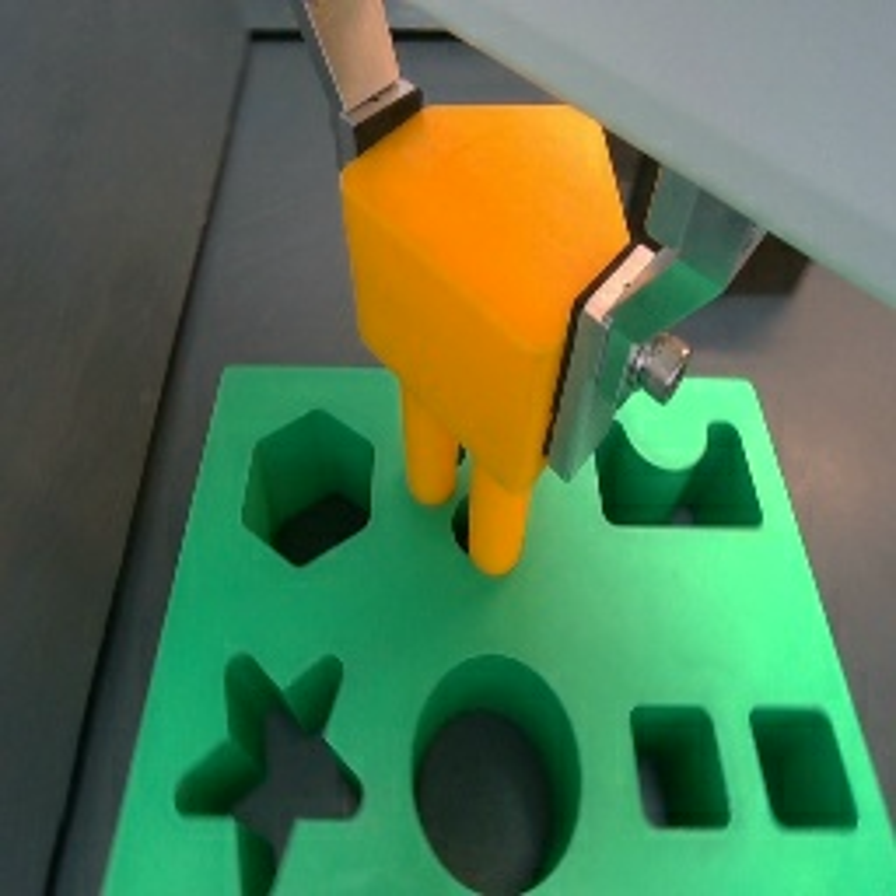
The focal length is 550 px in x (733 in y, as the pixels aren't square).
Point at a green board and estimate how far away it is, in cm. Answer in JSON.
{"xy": [659, 642], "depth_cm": 18.6}
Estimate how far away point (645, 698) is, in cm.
17.8
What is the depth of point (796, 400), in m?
0.297
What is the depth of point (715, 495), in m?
0.242
